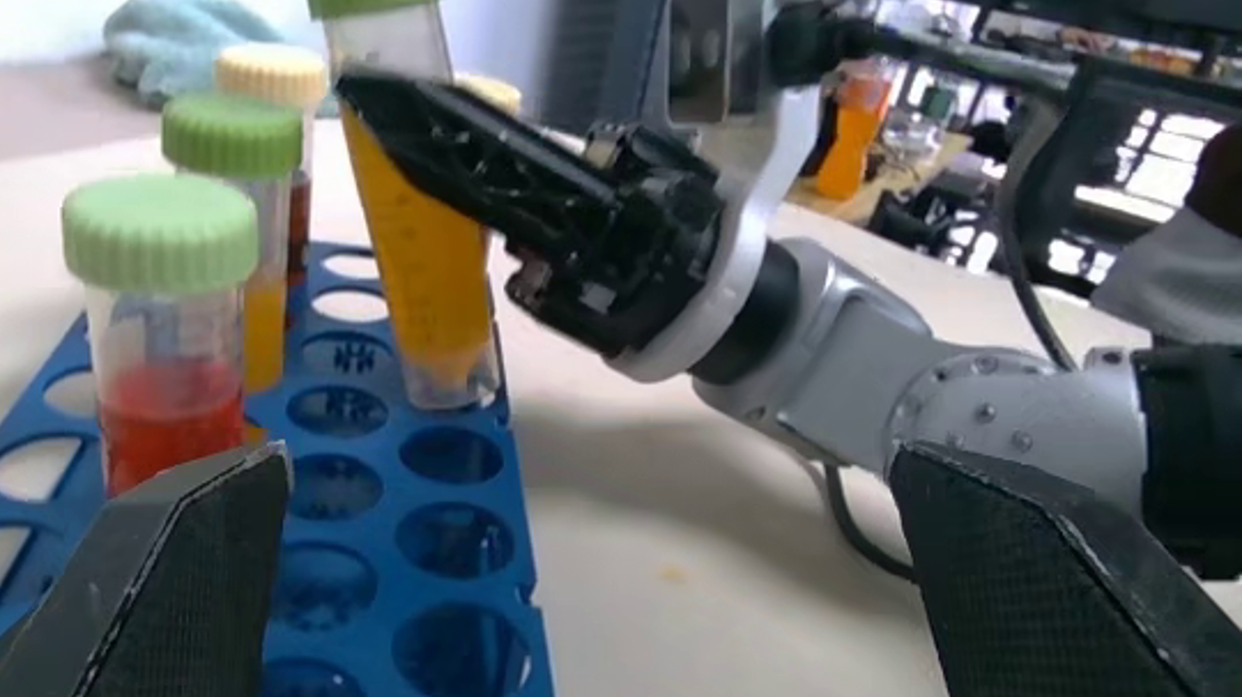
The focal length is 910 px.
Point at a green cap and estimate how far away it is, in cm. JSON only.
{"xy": [162, 235], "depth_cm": 15.5}
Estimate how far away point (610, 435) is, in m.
0.338
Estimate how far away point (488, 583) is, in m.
0.197
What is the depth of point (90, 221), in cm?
15.5
